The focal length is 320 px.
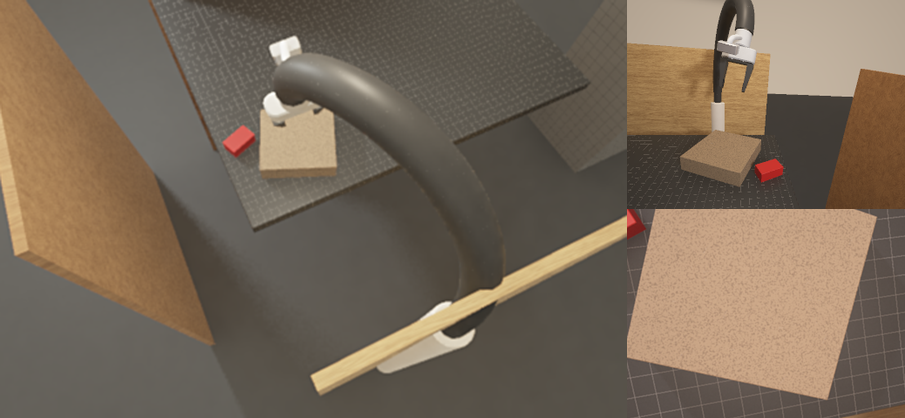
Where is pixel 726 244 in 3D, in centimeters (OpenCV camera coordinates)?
(-3.2, -5.6, 27.1)

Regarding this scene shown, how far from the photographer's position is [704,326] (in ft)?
0.896

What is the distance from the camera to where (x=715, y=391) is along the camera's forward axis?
320 mm

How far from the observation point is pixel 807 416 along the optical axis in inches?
12.85

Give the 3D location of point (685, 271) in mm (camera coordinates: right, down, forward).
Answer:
(-65, -33, 270)

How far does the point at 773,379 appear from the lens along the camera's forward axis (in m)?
0.278

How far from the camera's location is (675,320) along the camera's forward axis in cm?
27.2

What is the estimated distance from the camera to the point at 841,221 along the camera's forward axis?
0.275 meters

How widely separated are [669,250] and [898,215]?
226mm

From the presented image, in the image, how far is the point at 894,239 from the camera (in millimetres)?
322

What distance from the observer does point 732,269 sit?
0.272 meters

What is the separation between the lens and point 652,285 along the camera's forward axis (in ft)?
0.884

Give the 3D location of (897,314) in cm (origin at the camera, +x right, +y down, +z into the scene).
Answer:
(14.1, 0.1, 32.6)
